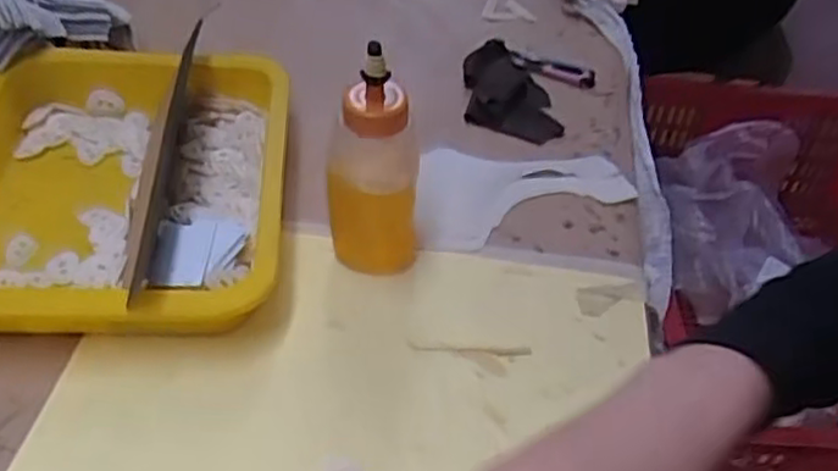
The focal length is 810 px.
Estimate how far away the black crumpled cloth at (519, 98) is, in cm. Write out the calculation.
Edges: (465, 57), (542, 145)
True size ≈ 9.3 cm
Size in pixels = √((542 − 465)² + (145 − 57)²) = 117 px
Depth = focal length × true size / size in pixels = 810 × 9.3 / 117 = 64.4 cm
